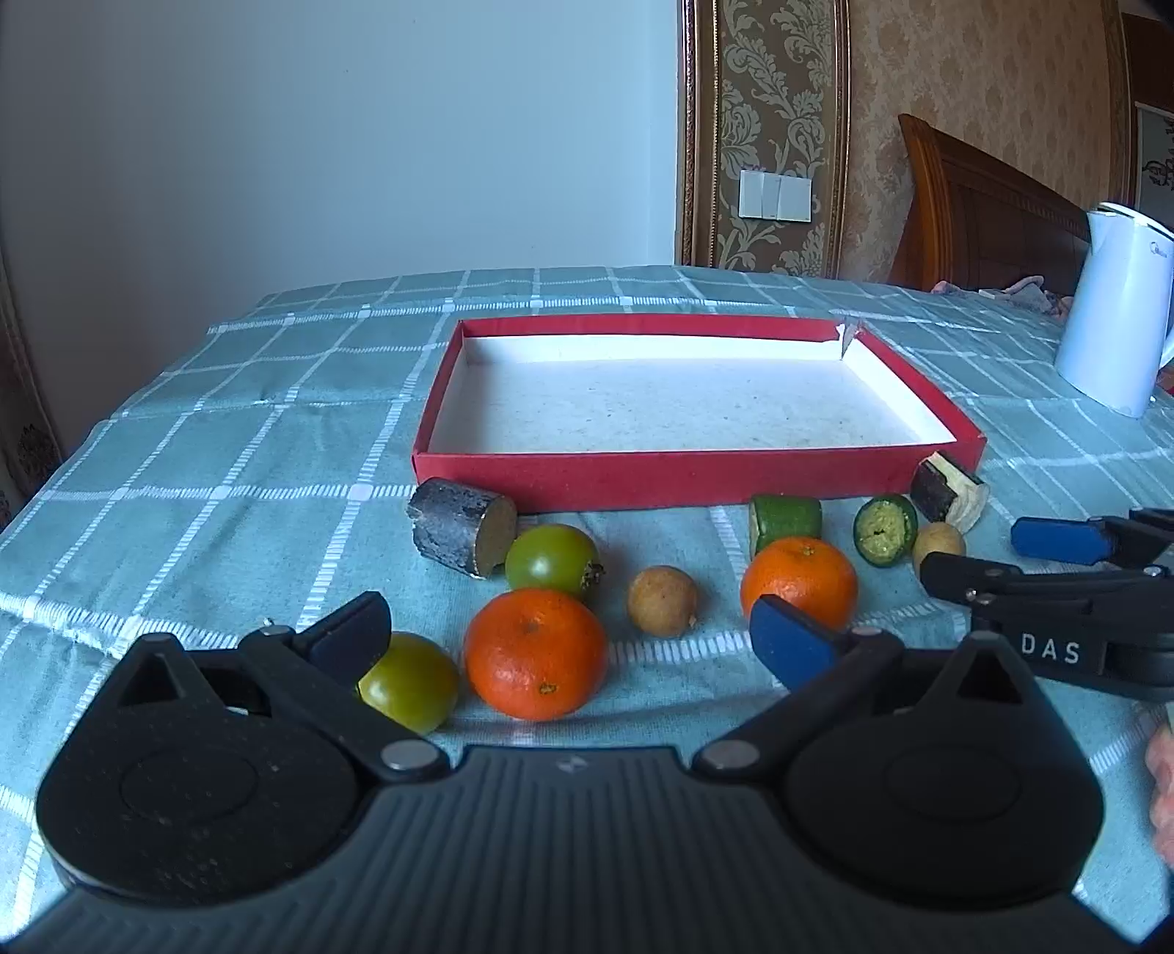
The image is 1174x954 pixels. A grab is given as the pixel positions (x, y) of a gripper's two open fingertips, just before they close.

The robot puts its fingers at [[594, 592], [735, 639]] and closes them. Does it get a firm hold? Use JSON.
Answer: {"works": false, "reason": "blocked"}

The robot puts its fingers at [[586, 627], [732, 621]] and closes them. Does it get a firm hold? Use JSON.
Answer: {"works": false, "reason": "blocked"}

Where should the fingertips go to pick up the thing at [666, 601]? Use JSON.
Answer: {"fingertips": [[635, 560], [668, 686]]}

